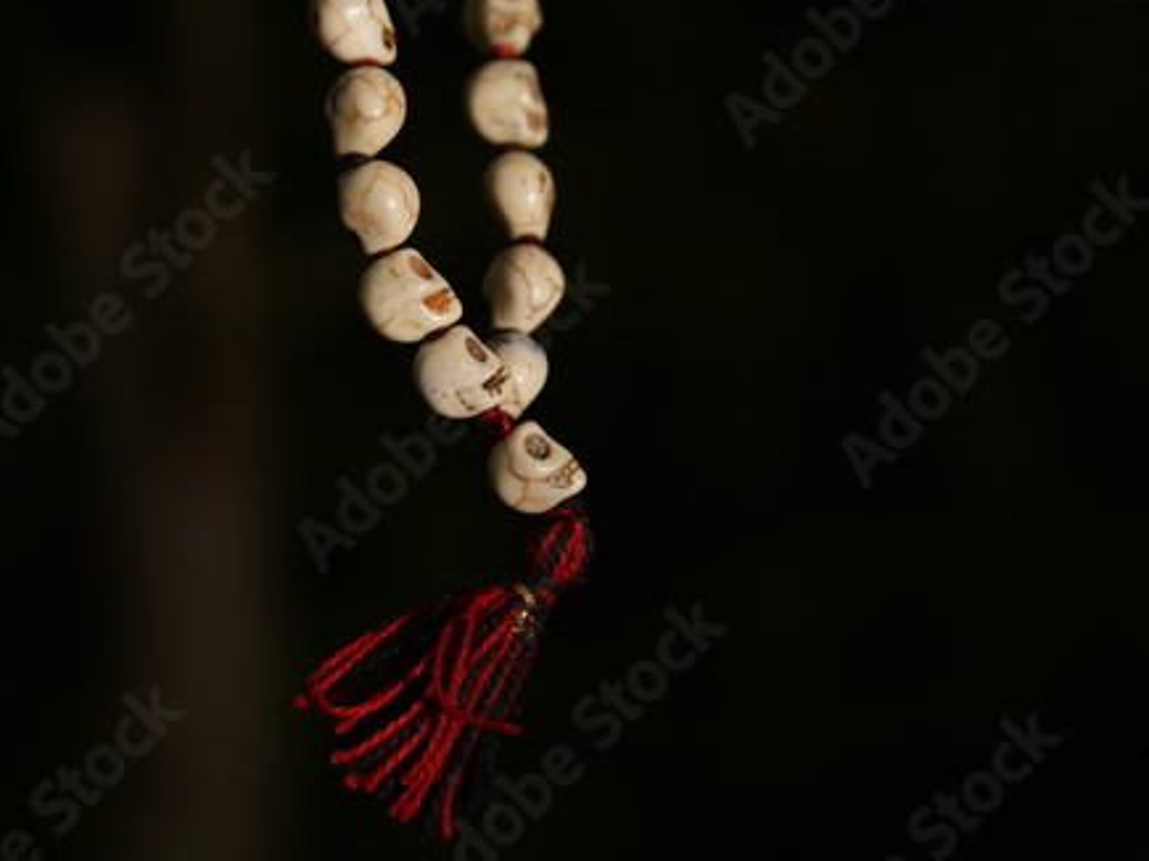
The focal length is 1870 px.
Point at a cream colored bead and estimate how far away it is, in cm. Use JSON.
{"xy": [408, 297], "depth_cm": 19.8}
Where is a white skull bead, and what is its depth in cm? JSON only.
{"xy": [534, 471], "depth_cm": 20.0}
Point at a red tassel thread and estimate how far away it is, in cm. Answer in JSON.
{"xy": [445, 677], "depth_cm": 19.9}
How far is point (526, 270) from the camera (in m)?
0.211
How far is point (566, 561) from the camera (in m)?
0.202
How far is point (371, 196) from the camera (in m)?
0.199
